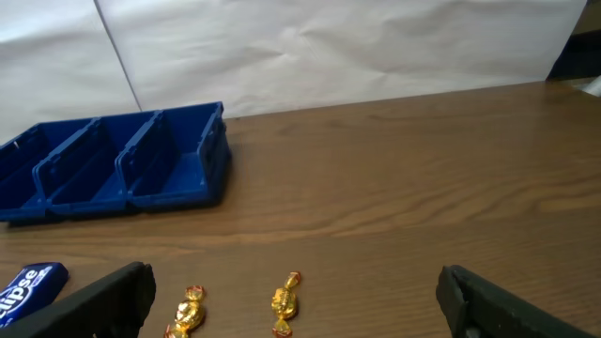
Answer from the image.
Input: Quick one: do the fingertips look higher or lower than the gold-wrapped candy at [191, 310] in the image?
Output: higher
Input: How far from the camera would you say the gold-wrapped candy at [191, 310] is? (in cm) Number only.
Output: 26.0
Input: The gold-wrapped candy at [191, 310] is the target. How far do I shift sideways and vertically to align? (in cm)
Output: 9.4 to the left, 15.3 down
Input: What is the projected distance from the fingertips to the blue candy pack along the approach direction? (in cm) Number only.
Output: 11.5
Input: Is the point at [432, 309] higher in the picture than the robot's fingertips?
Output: no
